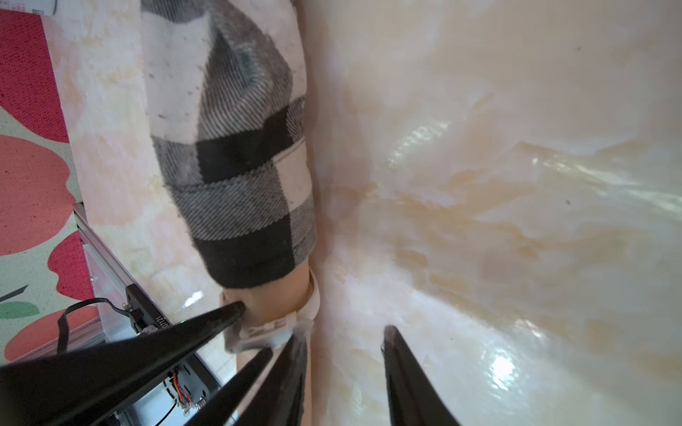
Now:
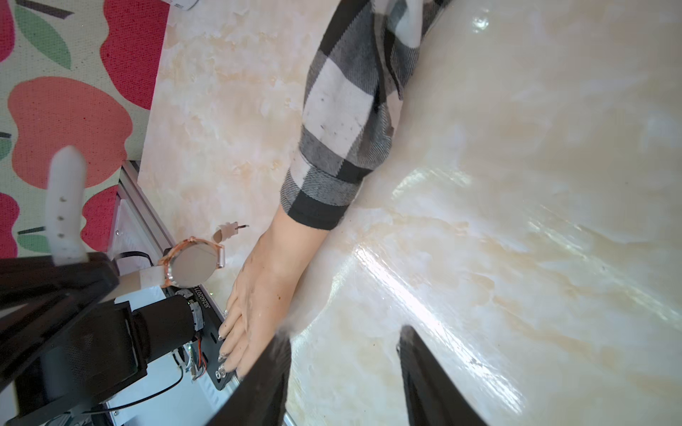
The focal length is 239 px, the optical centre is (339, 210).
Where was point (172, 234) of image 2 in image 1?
[127, 269]
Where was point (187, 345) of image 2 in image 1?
[167, 381]
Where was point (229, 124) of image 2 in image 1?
[127, 136]
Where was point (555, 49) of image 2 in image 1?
out of view
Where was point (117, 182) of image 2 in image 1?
[76, 228]
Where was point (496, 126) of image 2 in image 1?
[377, 30]
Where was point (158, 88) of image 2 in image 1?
[66, 116]
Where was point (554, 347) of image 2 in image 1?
[521, 329]
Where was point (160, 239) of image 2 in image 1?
[122, 277]
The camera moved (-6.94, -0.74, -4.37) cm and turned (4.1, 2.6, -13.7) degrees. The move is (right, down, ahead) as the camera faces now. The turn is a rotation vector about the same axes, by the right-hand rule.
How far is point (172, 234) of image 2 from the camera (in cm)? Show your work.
Same point in image 1: (127, 269)
Lens distortion: small
With the camera's turn undone = (127, 269) rotated by (-4.1, -2.6, 13.7) degrees = (93, 234)
Shift in x = 93 − 172 = -79 px
Pixels from centre = 93 − 339 = -246 px
Depth = (focal length × move right − pixels from centre × move ahead) ÷ shift = (239 × (-6.94) − (-246) × (-4.37)) ÷ (-79) = (-1658.66 − 1075.02) ÷ (-79) = -2733.68 ÷ (-79) = 34.6 cm
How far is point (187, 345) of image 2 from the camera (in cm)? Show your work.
Same point in image 1: (167, 381)
Lens distortion: small, but non-square pixels can throw off triangulation
Depth ≈ 32.3 cm
